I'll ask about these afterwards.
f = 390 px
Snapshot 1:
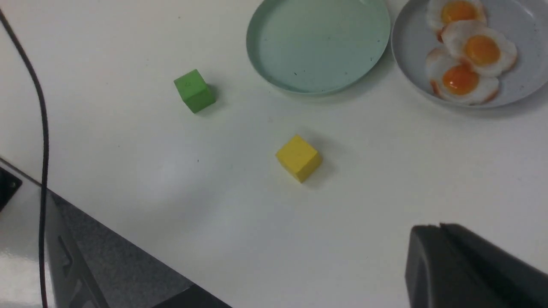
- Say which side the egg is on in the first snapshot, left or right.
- right
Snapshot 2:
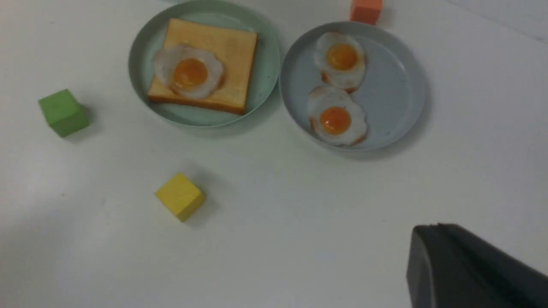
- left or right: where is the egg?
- left
